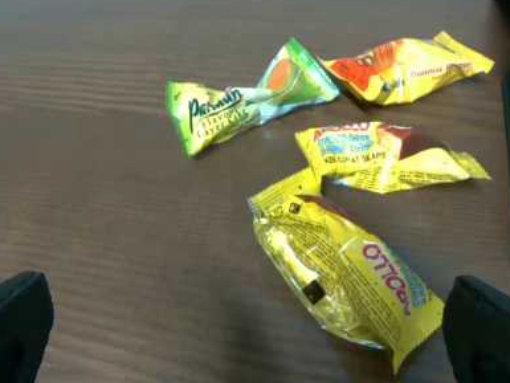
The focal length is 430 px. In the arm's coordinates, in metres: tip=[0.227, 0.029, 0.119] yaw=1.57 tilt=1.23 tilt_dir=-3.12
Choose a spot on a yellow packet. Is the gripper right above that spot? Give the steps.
Yellow packet: at (368, 298)
Going straight down, the gripper lands: below the image
Gap right in the image ≈ 0.053 m
Gap up in the image ≈ 0.046 m
Image right, in the arm's axes = (cos(yaw), sin(yaw)) = (cos(1.57), sin(1.57)) = (0.001, 1.000)
Image up, in the arm's axes = (-sin(yaw), cos(yaw)) = (-1.000, 0.001)
Move = gap right × image right + gap up × image up = 0.053 × (0.001, 1.000) + 0.046 × (-1.000, 0.001) = (-0.046, 0.053) m
Goal = tip + move = (0.227, 0.029) + (-0.046, 0.053) = (0.181, 0.082) m
Length of the move = √((-0.046)² + 0.053²) = 0.070 m
Lined up (within 0.02 m)? 0.070 ≥ 0.02, so no
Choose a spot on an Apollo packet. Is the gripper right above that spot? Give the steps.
Apollo packet: at (380, 158)
Going straight down, the gripper lands: below the image
Gap right in the image ≈ 0.079 m
Gap up in the image ≈ 0.138 m
Image right, in the arm's axes = (cos(yaw), sin(yaw)) = (cos(1.57), sin(1.57)) = (0.001, 1.000)
Image up, in the arm's axes = (-sin(yaw), cos(yaw)) = (-1.000, 0.001)
Move = gap right × image right + gap up × image up = 0.079 × (0.001, 1.000) + 0.138 × (-1.000, 0.001) = (-0.138, 0.079) m
Goal = tip + move = (0.227, 0.029) + (-0.138, 0.079) = (0.089, 0.108) m
Length of the move = √((-0.138)² + 0.079²) = 0.159 m
Lined up (within 0.02 m)? 0.159 ≥ 0.02, so no
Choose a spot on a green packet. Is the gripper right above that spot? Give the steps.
Green packet: at (212, 113)
Going straight down, the gripper lands: below the image
Gap right in the image ≈ -0.027 m
Gap up in the image ≈ 0.178 m
Image right, in the arm's axes = (cos(yaw), sin(yaw)) = (cos(1.57), sin(1.57)) = (0.001, 1.000)
Image up, in the arm's axes = (-sin(yaw), cos(yaw)) = (-1.000, 0.001)
Move = gap right × image right + gap up × image up = -0.027 × (0.001, 1.000) + 0.178 × (-1.000, 0.001) = (-0.178, -0.027) m
Goal = tip + move = (0.227, 0.029) + (-0.178, -0.027) = (0.049, 0.002) m
Length of the move = √((-0.178)² + (-0.027)²) = 0.180 m
Lined up (within 0.02 m)? 0.180 ≥ 0.02, so no
